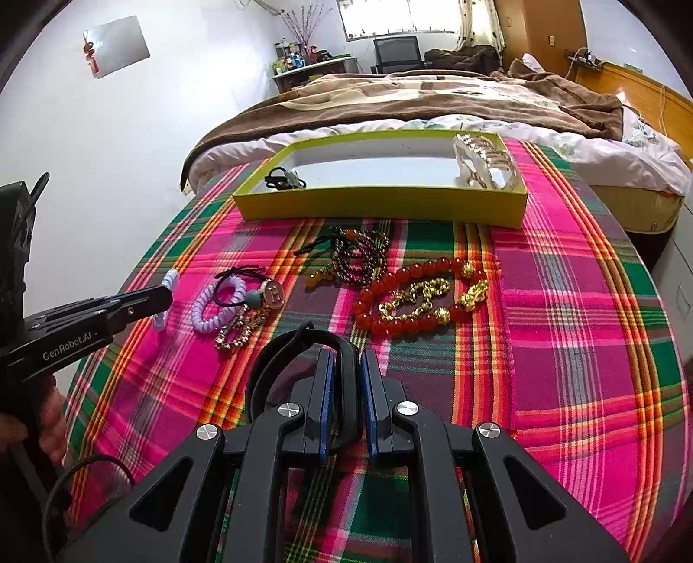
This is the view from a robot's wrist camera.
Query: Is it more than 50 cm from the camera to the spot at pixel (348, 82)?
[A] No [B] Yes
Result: B
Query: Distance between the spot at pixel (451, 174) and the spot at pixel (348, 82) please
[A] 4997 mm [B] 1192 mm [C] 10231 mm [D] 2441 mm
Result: B
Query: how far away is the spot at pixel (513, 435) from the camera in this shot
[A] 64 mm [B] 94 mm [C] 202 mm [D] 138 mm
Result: B
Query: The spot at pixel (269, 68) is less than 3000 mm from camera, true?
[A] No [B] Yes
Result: B
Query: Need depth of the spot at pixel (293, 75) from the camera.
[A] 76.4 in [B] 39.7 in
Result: A
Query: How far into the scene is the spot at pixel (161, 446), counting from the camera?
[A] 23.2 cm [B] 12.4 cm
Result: B
